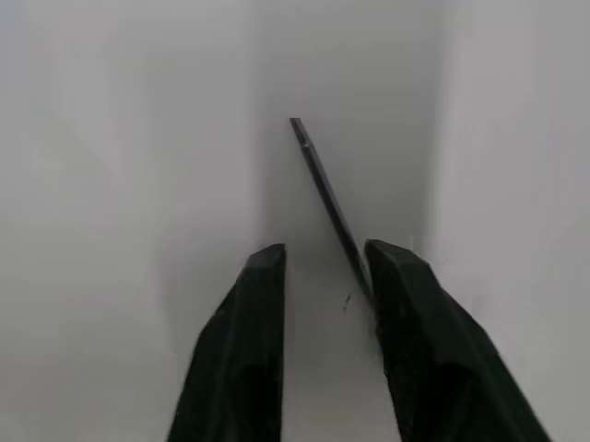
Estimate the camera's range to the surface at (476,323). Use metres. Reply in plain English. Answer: Around 0.066 metres.
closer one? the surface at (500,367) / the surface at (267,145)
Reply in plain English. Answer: The surface at (500,367) is the nearer one.
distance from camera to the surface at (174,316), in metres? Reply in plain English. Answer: 0.109 metres from the camera.
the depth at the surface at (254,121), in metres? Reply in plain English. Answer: It's roughly 0.095 metres from the lens.
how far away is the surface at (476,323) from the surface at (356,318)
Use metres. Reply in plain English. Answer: ~0.047 metres
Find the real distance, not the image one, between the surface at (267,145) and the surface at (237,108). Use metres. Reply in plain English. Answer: I'd say 0.012 metres.
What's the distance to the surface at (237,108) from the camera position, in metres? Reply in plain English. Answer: 0.094 metres, roughly.
